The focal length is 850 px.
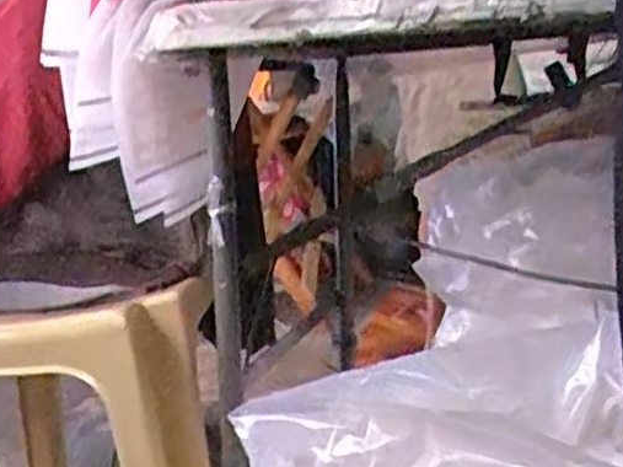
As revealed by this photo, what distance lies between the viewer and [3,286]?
1.077 metres

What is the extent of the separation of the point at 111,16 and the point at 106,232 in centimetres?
37.5

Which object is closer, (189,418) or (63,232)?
(189,418)

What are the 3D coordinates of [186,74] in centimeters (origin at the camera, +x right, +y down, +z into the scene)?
(-13.2, -16.8, 89.3)

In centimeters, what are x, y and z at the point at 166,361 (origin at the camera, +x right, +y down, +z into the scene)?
(-16.7, 14.8, 97.3)

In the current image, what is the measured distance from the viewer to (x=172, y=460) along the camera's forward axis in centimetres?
98.9

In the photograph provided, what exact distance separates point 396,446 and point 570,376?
241 mm

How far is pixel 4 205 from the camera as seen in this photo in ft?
3.899

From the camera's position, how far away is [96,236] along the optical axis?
3.799ft

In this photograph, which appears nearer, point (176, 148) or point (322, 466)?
point (322, 466)

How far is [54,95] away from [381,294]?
170.7 centimetres

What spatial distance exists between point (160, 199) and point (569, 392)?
47.1 cm

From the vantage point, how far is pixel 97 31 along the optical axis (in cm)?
87.9

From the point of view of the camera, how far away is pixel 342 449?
0.689m

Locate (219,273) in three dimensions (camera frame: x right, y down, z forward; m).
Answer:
(-0.095, 0.041, 0.878)

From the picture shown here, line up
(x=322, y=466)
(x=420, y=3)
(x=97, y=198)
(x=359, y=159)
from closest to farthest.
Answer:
(x=322, y=466) → (x=420, y=3) → (x=97, y=198) → (x=359, y=159)

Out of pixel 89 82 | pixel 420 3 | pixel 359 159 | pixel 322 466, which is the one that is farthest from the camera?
pixel 359 159

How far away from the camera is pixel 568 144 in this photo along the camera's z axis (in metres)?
1.466

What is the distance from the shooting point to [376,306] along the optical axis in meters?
2.756

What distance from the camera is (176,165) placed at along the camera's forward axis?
93.9 cm

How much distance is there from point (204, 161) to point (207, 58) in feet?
0.354

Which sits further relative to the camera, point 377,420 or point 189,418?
point 189,418

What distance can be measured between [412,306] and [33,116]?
164.8cm
